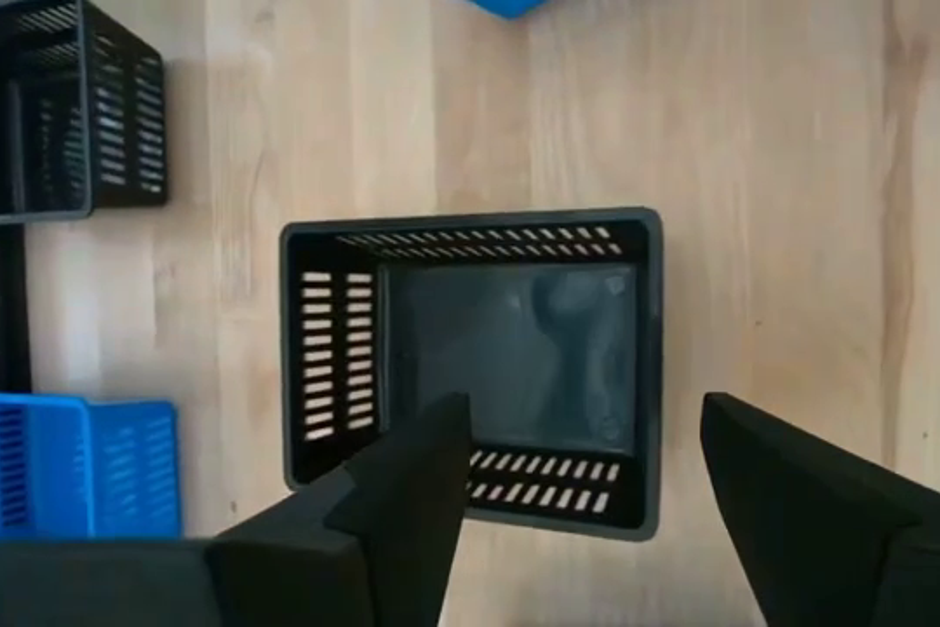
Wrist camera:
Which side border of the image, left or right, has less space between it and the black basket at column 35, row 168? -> left
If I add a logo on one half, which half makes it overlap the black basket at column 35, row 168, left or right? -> left
